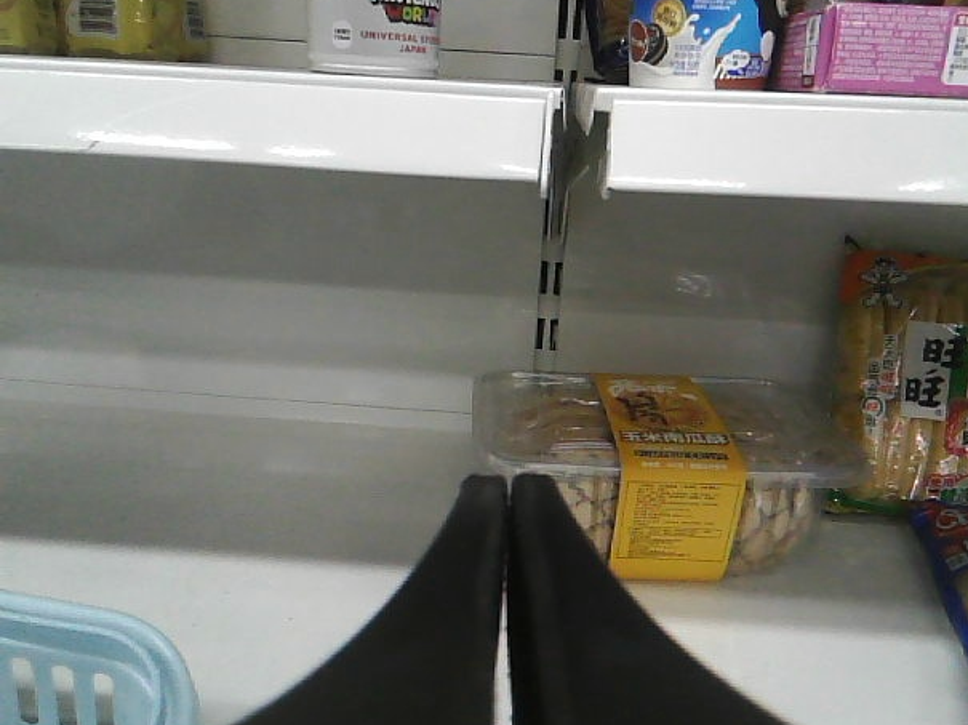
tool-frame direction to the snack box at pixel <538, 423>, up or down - down
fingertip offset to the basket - left by 17.5 centimeters, down by 18.2 centimeters, forward by 16.1 centimeters
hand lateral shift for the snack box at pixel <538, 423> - right by 2.1 centimeters
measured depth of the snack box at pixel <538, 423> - 51.6 centimeters
